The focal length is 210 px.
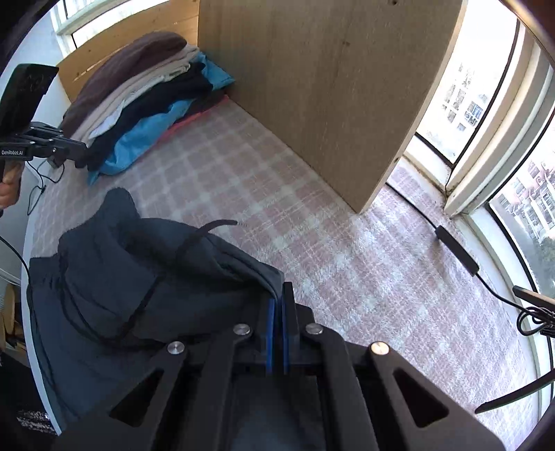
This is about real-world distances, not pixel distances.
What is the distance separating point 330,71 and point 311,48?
40 millimetres

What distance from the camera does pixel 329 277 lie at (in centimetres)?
19.4

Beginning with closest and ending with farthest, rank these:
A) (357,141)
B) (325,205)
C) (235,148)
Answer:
(357,141), (325,205), (235,148)

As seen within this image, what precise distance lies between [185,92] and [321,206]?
0.848 feet

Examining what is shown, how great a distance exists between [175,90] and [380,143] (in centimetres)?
28.9

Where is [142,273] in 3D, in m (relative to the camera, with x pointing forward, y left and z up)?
(0.153, 0.114, -0.036)

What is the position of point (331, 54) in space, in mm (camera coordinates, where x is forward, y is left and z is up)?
(154, -54, 175)

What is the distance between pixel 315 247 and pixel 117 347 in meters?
0.213

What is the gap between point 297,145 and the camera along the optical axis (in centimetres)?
26.5

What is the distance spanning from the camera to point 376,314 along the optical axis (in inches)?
6.82

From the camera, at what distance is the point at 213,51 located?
0.309 meters

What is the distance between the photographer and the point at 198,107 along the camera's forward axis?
0.939 feet

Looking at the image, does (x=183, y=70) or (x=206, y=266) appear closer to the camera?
(x=206, y=266)

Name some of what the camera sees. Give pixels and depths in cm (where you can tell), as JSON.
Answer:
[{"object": "trousers", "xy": [138, 277], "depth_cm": 15.1}, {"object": "wooden panel", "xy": [330, 86], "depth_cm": 17.9}, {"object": "black drawstring", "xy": [194, 239]}]

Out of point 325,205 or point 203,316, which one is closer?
point 203,316

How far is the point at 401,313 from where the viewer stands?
6.73 inches

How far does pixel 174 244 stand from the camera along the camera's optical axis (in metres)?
0.149

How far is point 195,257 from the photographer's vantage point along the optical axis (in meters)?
0.142
